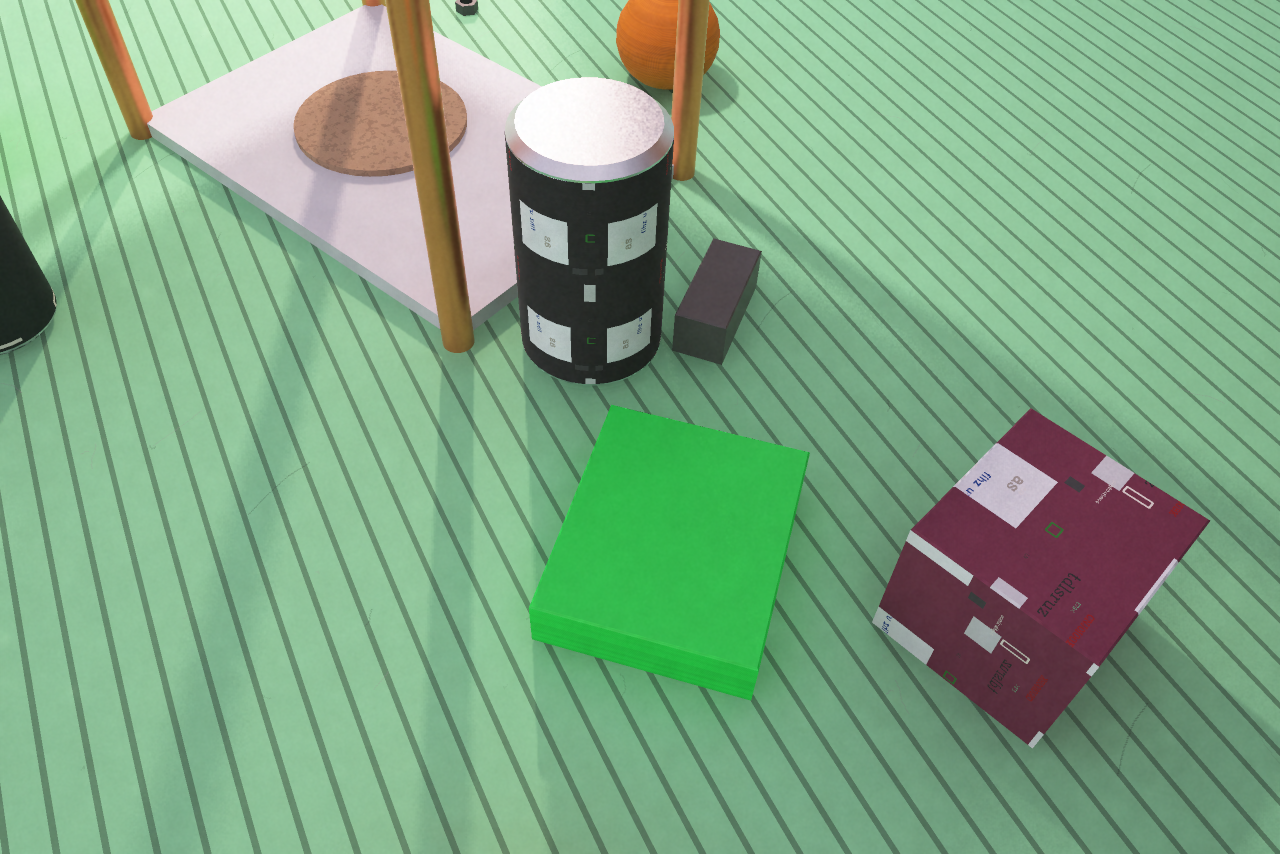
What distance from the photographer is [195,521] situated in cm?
42.5

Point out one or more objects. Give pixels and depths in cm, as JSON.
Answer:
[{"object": "nut", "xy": [466, 7], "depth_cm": 67.4}, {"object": "block", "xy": [716, 301], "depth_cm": 48.0}]

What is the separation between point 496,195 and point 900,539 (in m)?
0.276

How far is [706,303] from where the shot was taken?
1.571 ft

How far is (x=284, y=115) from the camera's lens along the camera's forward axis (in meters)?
0.588

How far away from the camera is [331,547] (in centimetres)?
41.9

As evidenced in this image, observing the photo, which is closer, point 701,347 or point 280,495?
point 280,495

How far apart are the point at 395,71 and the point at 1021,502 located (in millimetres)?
441

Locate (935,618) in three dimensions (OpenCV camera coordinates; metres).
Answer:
(0.106, 0.069, 0.372)

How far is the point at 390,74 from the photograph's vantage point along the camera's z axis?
0.610 m

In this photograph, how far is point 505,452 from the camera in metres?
0.452

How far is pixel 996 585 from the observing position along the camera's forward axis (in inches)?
13.40

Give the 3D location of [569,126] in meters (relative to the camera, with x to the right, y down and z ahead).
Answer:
(-0.027, -0.115, 0.399)

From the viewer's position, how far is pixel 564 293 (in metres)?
0.431

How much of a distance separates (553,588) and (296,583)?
0.350 feet

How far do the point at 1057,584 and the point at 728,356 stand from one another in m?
0.198

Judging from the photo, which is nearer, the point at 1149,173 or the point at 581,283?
the point at 581,283

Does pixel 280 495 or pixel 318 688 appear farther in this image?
pixel 280 495
